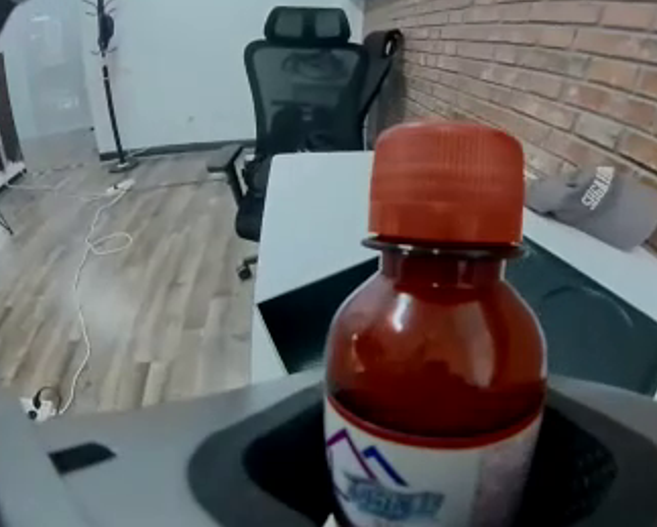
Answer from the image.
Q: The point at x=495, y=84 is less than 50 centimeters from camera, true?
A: nope
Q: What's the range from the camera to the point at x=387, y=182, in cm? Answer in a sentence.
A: The distance between the lens and the point at x=387, y=182 is 8 centimeters.
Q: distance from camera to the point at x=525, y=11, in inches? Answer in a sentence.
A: From the lens, the point at x=525, y=11 is about 20 inches away.
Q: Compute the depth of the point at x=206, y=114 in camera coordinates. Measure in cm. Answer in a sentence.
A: In camera coordinates, the point at x=206, y=114 has a depth of 282 centimeters.
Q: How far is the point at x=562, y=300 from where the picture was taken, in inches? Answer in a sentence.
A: From the lens, the point at x=562, y=300 is about 8 inches away.
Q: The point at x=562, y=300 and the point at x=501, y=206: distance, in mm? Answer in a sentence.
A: The distance from the point at x=562, y=300 to the point at x=501, y=206 is 213 millimeters.
